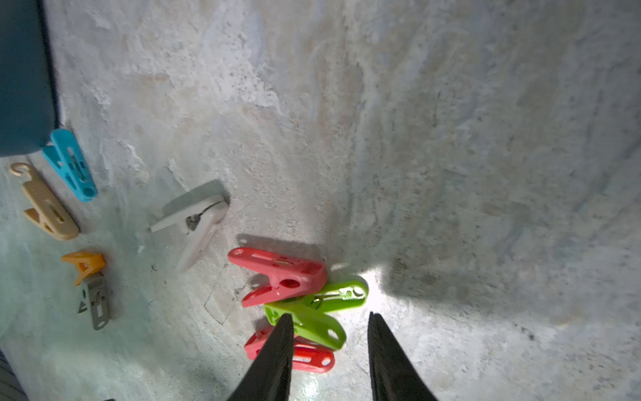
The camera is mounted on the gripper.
The lateral and vertical move bringing the gripper in line with the teal clothespin located at (63, 155) is 190 millimeters left and 41 millimeters up.
To center on the orange clothespin located at (90, 262), the arm must translate left.
The remaining forward travel before the fingers are even with the orange clothespin located at (90, 262) is 84 millimeters.
Only counting the approach direction, the teal clothespin located at (63, 155) is forward of the fingertip plane by 94 millimeters.
